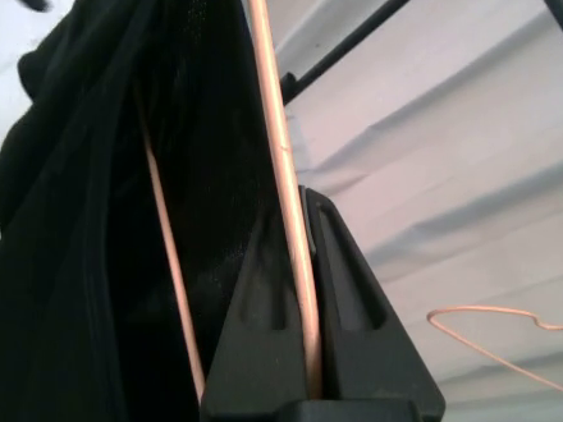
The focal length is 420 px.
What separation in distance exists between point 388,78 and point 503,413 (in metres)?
1.116

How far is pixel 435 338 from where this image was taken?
140.3 cm

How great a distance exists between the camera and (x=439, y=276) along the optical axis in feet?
4.580

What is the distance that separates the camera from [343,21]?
1.631 meters

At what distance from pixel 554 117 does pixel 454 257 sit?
488mm

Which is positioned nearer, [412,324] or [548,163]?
[548,163]

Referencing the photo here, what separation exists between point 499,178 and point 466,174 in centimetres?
10.0

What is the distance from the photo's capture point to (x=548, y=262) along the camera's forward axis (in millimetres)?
1163

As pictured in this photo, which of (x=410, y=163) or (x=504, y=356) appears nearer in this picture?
(x=504, y=356)

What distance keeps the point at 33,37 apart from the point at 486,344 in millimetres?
1695

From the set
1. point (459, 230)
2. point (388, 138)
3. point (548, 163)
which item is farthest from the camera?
point (388, 138)

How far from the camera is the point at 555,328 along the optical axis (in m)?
1.118

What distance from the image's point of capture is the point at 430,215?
1.402 metres

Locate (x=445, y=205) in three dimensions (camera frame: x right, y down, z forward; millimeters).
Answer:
(528, -18, 1367)

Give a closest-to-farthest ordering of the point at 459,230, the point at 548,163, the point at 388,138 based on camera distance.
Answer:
the point at 548,163 < the point at 459,230 < the point at 388,138

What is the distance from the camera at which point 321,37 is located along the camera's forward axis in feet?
5.542

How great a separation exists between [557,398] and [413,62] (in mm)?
1080

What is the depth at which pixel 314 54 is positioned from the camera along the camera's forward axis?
1.711 meters

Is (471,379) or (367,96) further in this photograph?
(367,96)

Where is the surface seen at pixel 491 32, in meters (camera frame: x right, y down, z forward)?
(0.624, -0.531, 1.262)

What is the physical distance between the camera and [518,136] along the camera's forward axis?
121.4cm

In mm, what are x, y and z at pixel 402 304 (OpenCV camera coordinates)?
(425, 333, 1490)

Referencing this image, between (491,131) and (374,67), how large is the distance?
50.4 cm
